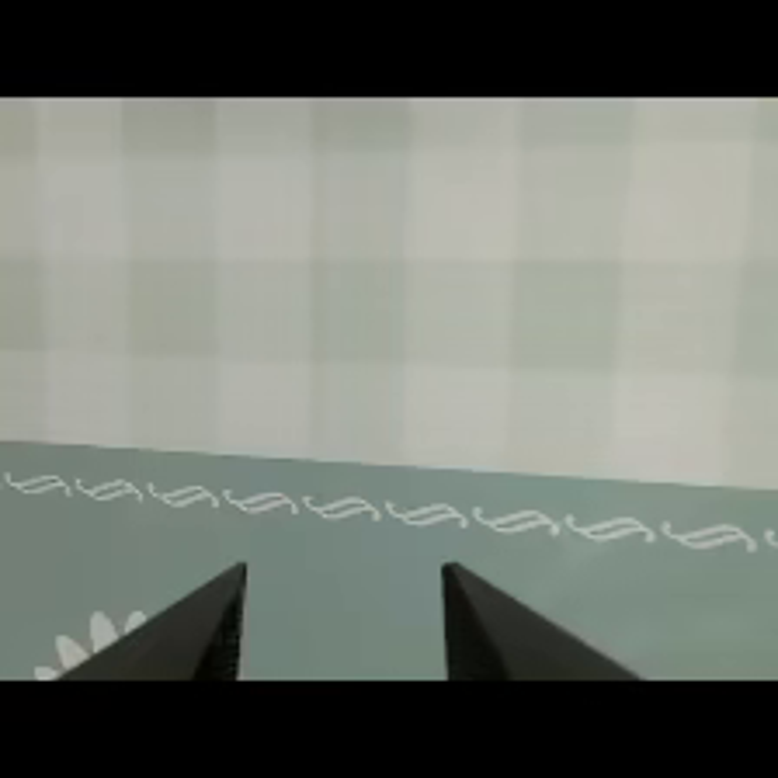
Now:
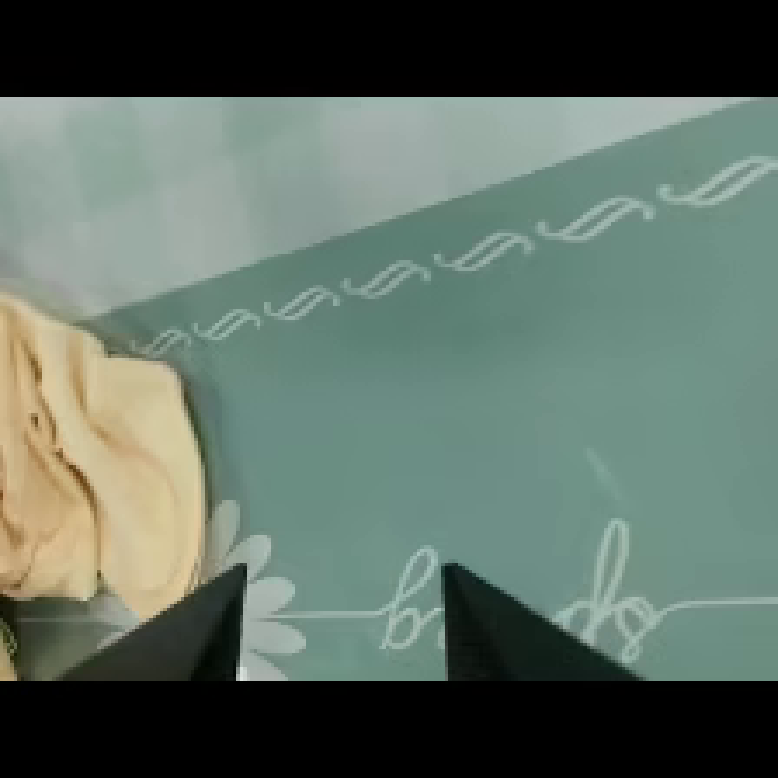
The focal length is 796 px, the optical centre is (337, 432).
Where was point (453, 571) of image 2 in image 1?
on the gripper
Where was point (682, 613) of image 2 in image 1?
out of view
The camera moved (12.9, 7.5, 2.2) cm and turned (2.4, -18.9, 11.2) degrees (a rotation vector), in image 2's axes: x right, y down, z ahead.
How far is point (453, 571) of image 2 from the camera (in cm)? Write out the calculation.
Same point in image 1: it moves with the camera, so can't triangulate
Depth by eye ≈ 19.0 cm
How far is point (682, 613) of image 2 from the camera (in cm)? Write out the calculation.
Same point in image 1: out of view, so can't triangulate
Depth by eye ≈ 23.5 cm
